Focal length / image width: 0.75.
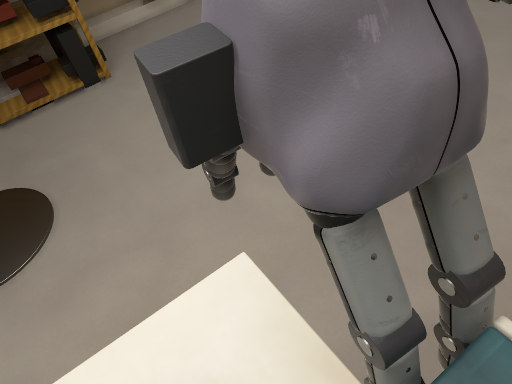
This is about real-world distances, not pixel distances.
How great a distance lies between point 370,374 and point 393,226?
4.032 feet

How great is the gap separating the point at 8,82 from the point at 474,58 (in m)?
2.629

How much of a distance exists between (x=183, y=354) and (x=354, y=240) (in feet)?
0.821

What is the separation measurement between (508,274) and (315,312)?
1.850ft

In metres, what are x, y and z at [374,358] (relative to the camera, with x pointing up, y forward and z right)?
(-0.053, 0.124, 0.038)

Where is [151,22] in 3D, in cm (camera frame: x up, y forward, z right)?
(121.1, 278.1, -74.6)

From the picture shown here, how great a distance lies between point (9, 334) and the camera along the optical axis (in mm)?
1247

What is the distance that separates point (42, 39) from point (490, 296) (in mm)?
3107

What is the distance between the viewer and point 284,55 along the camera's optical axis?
84 mm

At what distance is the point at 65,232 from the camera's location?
1.513 meters

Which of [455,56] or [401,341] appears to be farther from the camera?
[401,341]

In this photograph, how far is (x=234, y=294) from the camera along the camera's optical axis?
34.1cm

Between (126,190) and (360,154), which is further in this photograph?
(126,190)

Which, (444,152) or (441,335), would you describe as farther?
(441,335)

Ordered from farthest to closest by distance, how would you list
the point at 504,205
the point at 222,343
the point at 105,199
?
the point at 105,199 > the point at 504,205 > the point at 222,343

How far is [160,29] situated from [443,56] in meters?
2.898

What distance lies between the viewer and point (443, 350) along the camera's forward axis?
6.37 inches

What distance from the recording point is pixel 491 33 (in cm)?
198.1

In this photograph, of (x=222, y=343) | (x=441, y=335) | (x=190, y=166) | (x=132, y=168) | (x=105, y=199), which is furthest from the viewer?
(x=132, y=168)

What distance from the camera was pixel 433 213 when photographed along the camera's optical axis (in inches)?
4.87

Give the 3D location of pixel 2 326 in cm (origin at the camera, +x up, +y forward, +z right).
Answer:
(-43.9, 127.1, -82.8)

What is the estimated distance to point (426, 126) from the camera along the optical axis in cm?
8.3

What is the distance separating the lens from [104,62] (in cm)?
224.9
